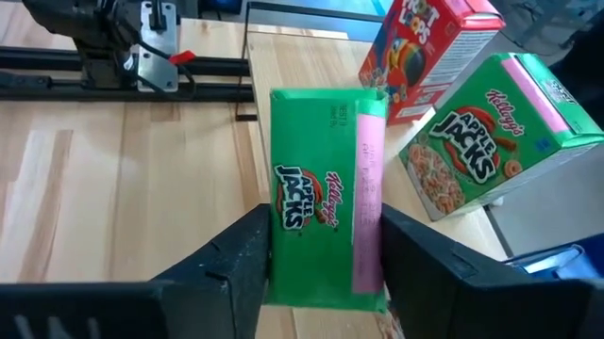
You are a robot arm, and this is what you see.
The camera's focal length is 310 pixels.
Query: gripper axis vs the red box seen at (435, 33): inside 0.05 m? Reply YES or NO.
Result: NO
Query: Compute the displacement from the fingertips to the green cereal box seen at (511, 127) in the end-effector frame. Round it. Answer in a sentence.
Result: It needs 0.12 m right, 0.01 m up and 0.09 m forward.
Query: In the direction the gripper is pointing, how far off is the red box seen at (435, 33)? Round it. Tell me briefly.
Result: 0.15 m from the fingertips.
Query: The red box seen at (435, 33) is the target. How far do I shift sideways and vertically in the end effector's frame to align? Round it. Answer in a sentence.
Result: To line the gripper up with the red box seen at (435, 33) in its own frame, it should move 0.09 m right and 0.07 m up.
